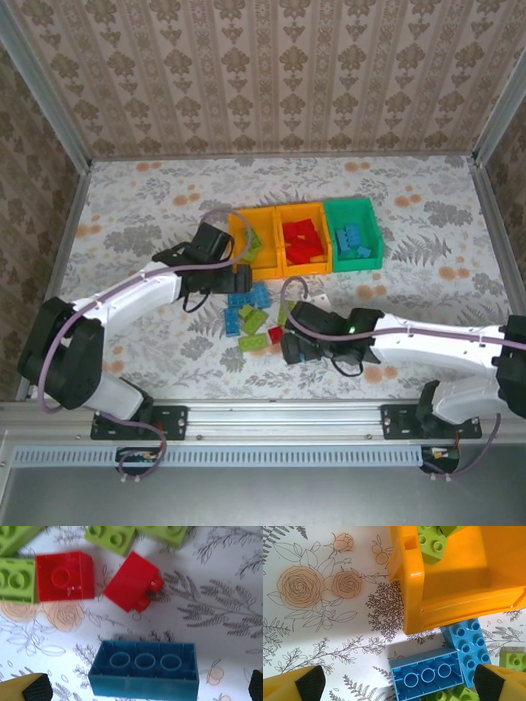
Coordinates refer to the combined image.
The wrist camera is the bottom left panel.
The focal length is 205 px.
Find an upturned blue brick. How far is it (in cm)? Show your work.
Pixel: (144, 669)
Endpoints: (90, 669), (198, 673)
Span in the image = √((198 - 90)² + (673 - 669)²) = 108 px
Real span ≈ 6.3 cm
Depth = focal length · real span / span in the image = 205 · 6.3 / 108 = 12.0 cm
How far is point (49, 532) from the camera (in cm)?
15.5
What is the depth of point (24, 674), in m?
0.161
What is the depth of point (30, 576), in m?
0.148
